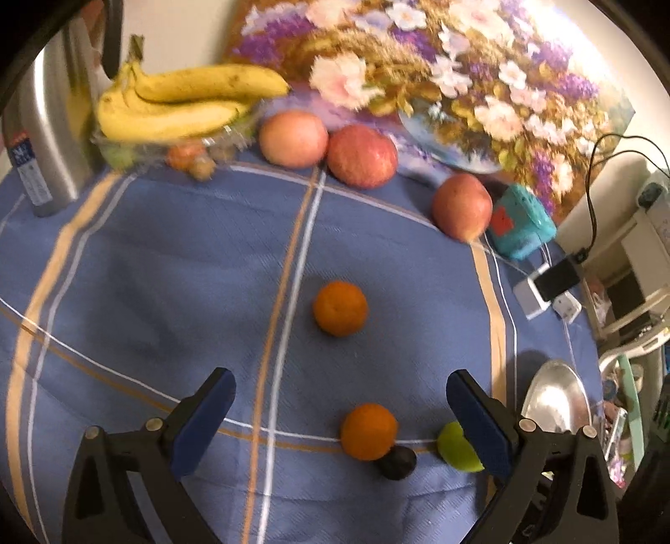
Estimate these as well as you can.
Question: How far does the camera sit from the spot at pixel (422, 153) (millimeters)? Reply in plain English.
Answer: Along the camera's viewing axis, the spot at pixel (422, 153) is 286 millimeters out.

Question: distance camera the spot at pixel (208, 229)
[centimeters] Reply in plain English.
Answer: The spot at pixel (208, 229) lies at roughly 18.6 centimeters from the camera.

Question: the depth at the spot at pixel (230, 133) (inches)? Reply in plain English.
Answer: Measured from the camera, the spot at pixel (230, 133) is 6.9 inches away.

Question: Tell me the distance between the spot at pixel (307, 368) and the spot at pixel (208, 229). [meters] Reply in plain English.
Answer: The distance separating the spot at pixel (307, 368) and the spot at pixel (208, 229) is roughly 0.136 meters.

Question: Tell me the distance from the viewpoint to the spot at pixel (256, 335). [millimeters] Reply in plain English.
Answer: Along the camera's viewing axis, the spot at pixel (256, 335) is 163 millimeters out.

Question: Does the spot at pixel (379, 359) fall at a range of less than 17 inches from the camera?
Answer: yep

